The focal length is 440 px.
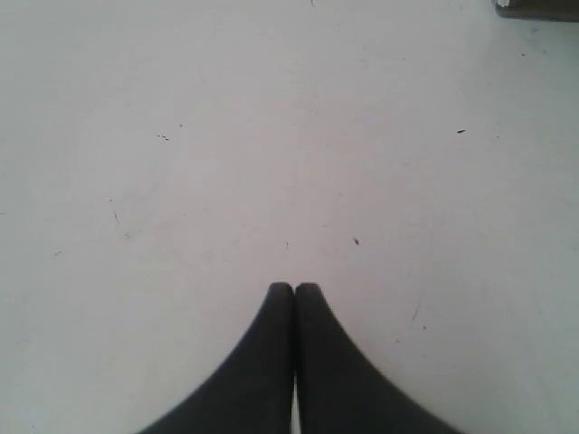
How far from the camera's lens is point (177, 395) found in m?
0.21

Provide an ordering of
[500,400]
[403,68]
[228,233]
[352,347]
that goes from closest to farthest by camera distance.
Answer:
[352,347]
[500,400]
[228,233]
[403,68]

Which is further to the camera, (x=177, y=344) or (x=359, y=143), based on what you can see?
(x=359, y=143)

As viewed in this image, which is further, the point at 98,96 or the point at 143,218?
the point at 98,96

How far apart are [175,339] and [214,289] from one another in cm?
3.3

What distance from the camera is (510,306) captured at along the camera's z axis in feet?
0.81

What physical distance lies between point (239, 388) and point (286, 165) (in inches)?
9.72

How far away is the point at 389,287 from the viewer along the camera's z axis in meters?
0.25

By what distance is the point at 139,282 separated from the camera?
24.4cm

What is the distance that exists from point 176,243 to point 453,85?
0.27m

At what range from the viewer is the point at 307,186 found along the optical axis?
0.980ft

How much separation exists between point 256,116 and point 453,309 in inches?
7.76

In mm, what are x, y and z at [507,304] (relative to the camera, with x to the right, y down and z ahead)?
(121, 59, 248)

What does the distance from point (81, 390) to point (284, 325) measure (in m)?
0.16

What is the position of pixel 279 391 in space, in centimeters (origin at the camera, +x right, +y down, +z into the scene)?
(-0.1, 3.1, 7.0)

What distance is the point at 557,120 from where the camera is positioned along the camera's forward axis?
36.2 centimetres

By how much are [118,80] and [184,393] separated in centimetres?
26.0

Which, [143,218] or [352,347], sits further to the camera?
[143,218]

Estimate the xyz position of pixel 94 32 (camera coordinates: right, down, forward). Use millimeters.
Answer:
(-178, -152, 414)

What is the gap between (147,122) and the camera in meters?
0.33

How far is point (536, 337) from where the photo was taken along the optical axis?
0.773 ft

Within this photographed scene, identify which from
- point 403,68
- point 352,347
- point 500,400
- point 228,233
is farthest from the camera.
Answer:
point 403,68

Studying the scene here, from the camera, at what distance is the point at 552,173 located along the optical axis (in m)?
0.32
